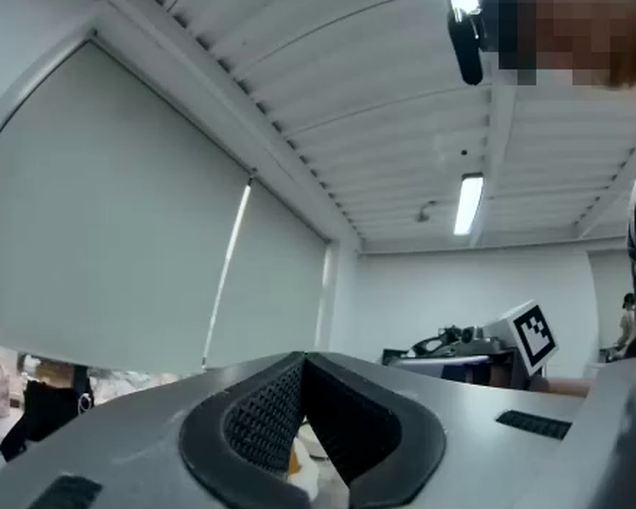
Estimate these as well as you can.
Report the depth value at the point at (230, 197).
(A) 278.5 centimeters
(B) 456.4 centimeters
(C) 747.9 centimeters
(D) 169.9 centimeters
D
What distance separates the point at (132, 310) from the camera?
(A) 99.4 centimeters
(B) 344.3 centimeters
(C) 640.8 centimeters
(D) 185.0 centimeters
A
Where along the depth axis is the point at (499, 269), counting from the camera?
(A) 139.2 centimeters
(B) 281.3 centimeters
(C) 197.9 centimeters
B
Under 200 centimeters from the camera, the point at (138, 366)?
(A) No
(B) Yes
B
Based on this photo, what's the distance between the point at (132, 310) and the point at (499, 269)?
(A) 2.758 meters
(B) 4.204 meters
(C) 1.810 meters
B
